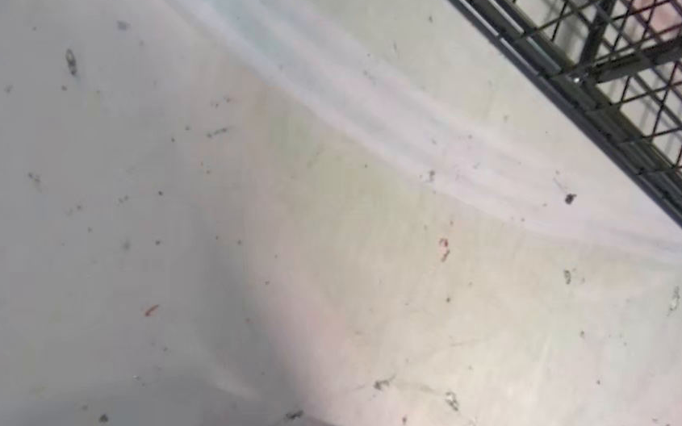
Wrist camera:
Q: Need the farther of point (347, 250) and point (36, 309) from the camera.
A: point (347, 250)
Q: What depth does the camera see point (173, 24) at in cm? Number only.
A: 10.5
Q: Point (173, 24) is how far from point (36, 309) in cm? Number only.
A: 5.5
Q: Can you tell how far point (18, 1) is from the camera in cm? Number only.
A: 9.0
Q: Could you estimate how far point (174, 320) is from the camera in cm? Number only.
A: 9.7
